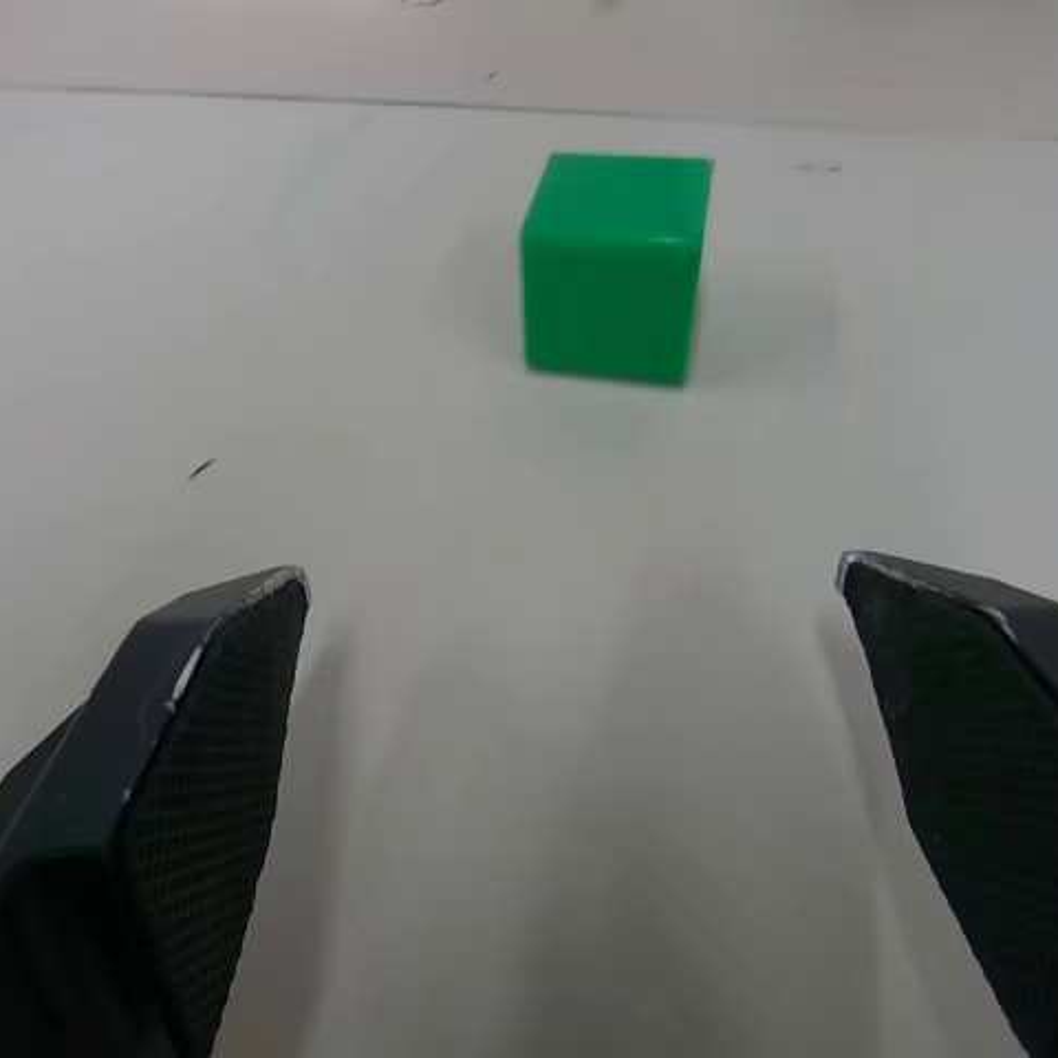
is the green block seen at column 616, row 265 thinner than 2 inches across yep
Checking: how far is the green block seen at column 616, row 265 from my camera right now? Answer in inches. 5 inches
